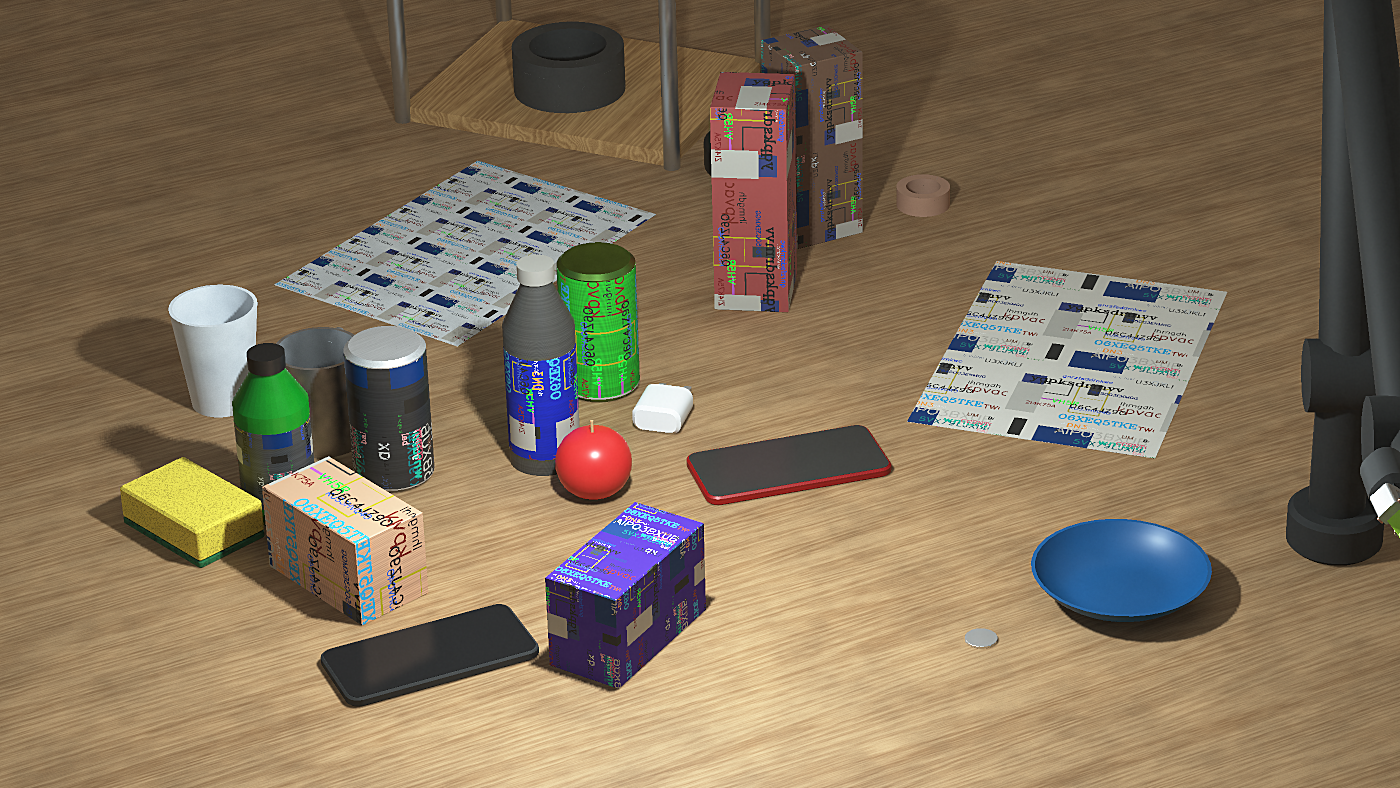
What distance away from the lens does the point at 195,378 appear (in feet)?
9.766

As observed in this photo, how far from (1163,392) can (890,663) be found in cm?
46.5

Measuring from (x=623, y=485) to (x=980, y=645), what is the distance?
0.351 m

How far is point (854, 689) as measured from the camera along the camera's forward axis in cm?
262.8

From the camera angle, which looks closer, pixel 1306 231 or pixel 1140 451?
pixel 1140 451

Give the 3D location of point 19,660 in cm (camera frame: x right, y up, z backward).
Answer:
(-51.4, -20.1, -268.6)

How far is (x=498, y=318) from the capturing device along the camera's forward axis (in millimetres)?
3133

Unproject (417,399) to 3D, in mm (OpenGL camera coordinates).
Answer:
(-226, -4, -2850)

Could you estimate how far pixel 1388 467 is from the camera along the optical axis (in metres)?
2.230

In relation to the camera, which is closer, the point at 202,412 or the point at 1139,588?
the point at 1139,588

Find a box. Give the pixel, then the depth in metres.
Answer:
[824, 130], 3.187 metres

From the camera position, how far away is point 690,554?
267.8 cm

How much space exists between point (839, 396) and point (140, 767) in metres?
0.731

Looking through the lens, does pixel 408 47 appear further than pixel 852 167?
Yes

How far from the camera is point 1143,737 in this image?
2.567 metres

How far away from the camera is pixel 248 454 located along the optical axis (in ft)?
9.238

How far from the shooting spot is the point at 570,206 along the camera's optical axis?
10.885 ft
